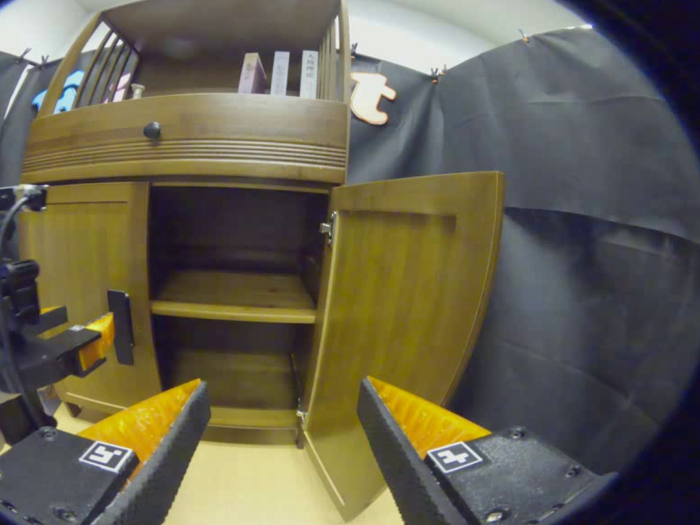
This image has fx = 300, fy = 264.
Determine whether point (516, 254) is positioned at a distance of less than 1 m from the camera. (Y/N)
Y
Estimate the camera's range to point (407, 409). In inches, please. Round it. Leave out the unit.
4
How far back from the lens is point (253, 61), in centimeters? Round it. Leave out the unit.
50
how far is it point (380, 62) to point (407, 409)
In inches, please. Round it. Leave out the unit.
53
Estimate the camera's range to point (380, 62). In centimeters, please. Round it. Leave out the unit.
95
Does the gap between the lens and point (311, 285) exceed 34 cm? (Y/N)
Y
